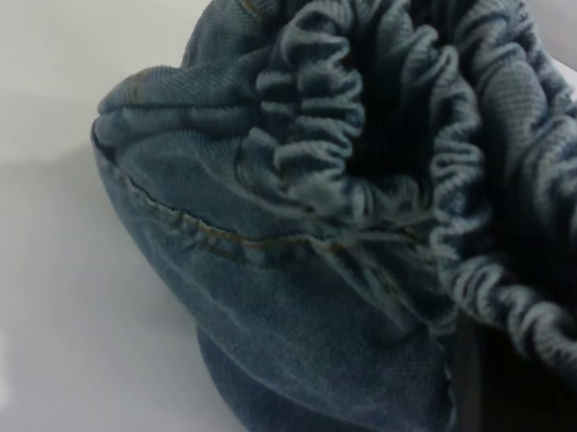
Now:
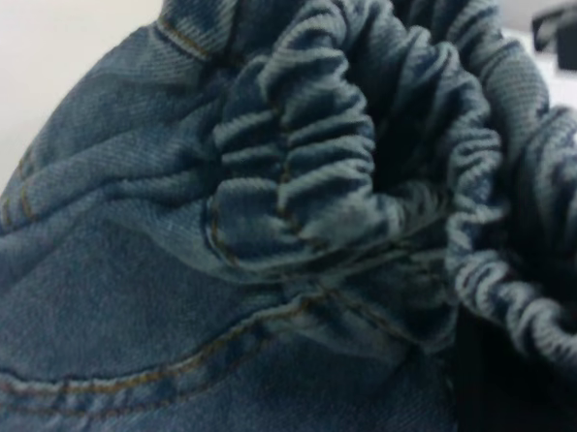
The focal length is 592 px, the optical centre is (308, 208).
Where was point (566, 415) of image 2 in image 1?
on the gripper
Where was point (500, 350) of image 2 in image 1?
on the gripper
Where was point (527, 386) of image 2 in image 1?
on the gripper
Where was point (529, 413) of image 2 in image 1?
on the gripper
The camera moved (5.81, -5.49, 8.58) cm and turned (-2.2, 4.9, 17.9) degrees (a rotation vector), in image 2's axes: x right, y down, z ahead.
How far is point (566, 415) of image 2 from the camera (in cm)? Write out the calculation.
Match in image 1: it moves with the camera, so can't triangulate
Estimated depth ≈ 8.6 cm
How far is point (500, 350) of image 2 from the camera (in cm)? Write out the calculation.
Match in image 1: it moves with the camera, so can't triangulate
Estimated depth ≈ 10.4 cm
